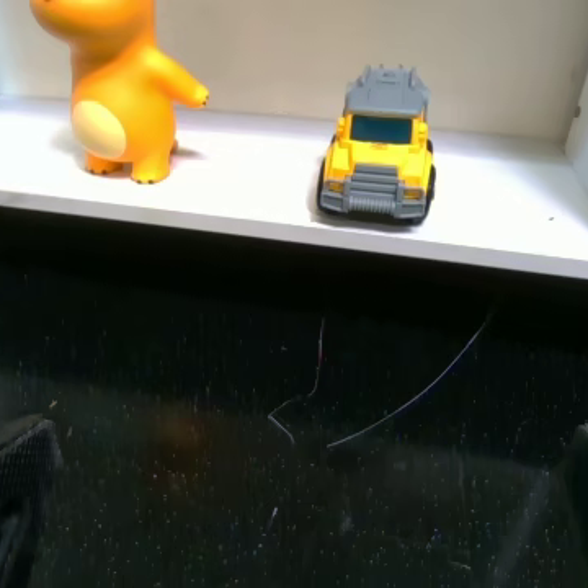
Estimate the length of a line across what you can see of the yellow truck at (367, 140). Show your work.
Physical size: about 5.1 cm
Edges: (332, 136), (431, 149)
Apparent size = sqrt((431 - 332)^2 + (149 - 136)^2) = 100 px
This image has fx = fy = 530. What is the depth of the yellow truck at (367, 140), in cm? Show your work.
Depth = focal length * physical size / apparent size = 530 * 5.1 / 100 = 27.0 cm
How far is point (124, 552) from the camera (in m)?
0.24
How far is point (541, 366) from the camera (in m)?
0.34
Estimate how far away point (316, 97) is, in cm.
44.6
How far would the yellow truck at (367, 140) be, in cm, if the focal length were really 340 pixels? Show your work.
Depth = focal length * physical size / apparent size = 340 * 5.1 / 100 = 17.3 cm
